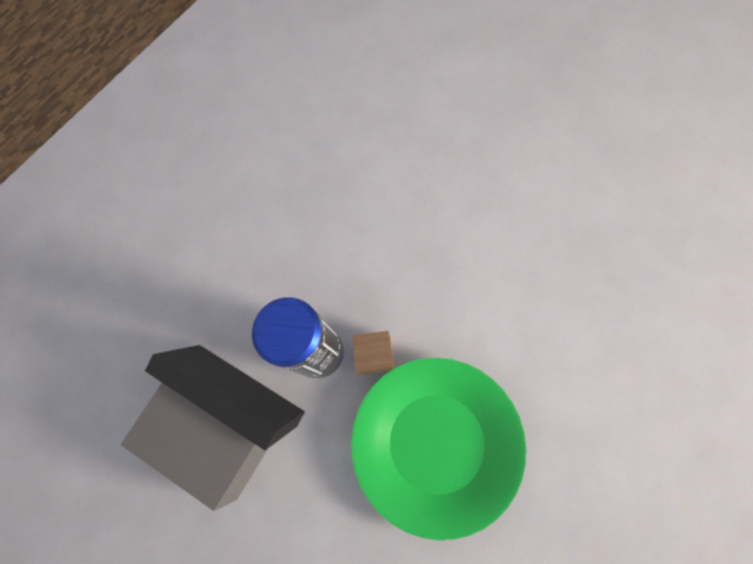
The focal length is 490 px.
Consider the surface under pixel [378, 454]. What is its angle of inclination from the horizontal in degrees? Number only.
27
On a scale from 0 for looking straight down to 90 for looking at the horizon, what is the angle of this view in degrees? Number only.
16
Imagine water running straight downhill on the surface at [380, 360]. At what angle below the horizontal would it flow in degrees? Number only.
0
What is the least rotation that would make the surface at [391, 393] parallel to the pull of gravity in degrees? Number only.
62
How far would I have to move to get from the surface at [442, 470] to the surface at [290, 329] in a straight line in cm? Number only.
20.7
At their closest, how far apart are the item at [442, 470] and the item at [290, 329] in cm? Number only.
4.0
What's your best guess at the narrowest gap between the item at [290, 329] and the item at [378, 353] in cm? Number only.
1.3
